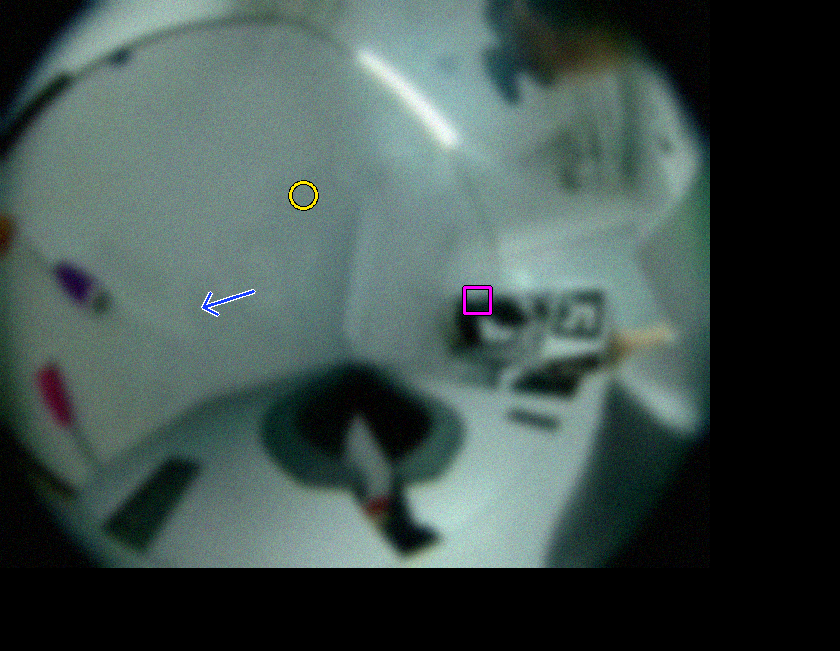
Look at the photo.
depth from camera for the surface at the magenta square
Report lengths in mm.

227 millimeters

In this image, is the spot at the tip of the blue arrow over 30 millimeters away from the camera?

yes

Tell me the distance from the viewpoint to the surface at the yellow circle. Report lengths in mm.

118 millimeters

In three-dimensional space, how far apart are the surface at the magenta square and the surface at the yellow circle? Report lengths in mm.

272 millimeters

